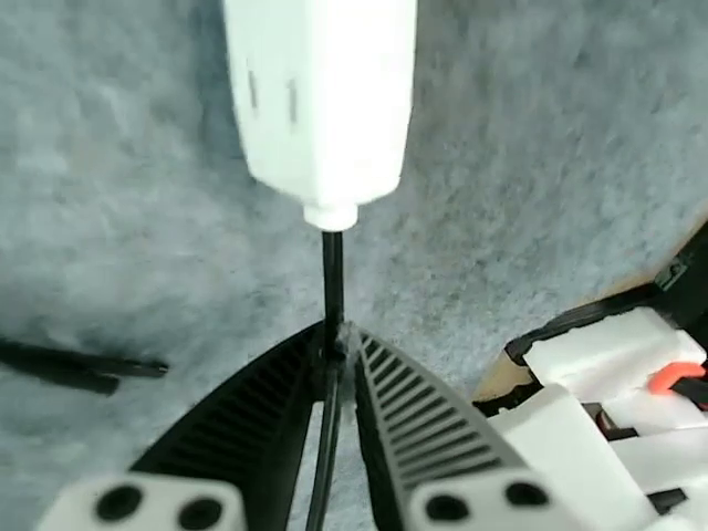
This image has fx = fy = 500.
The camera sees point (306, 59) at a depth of 76 millimetres.
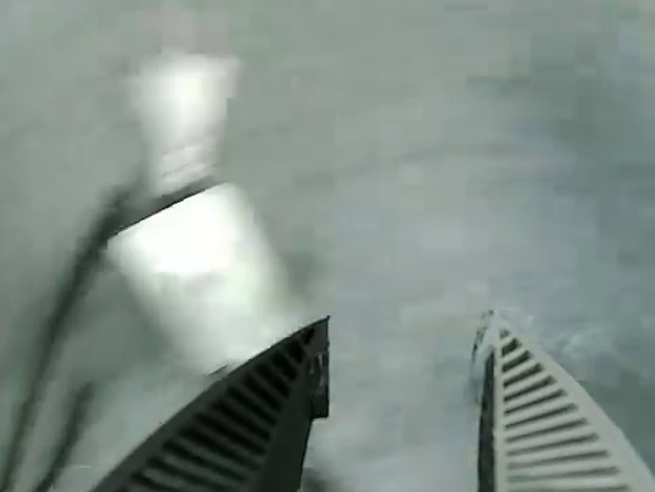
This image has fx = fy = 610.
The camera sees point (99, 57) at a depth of 194 millimetres.
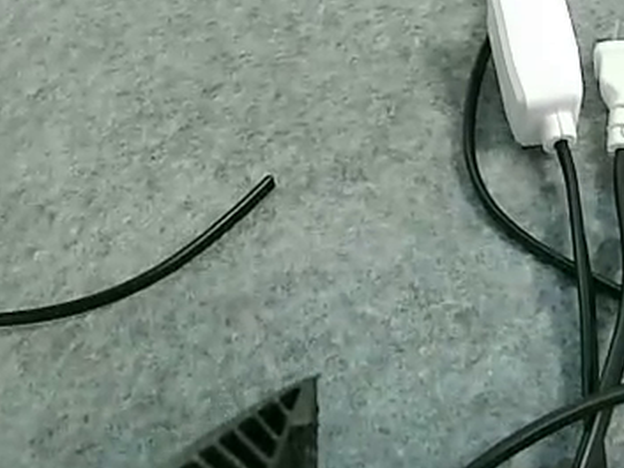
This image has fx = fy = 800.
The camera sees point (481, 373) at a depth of 200 millimetres.
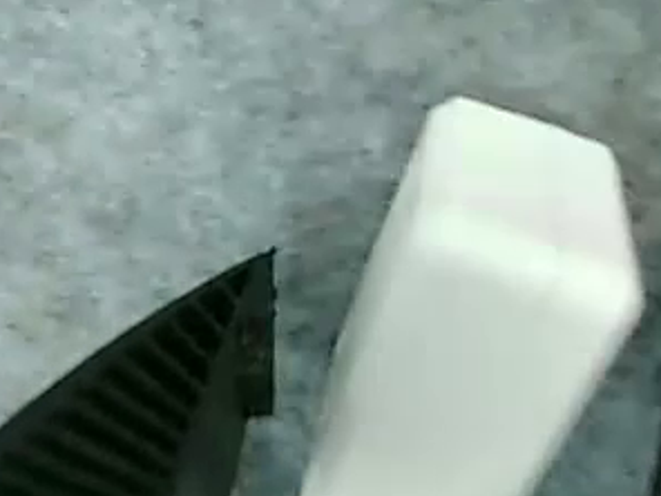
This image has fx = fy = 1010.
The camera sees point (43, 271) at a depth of 125 millimetres.
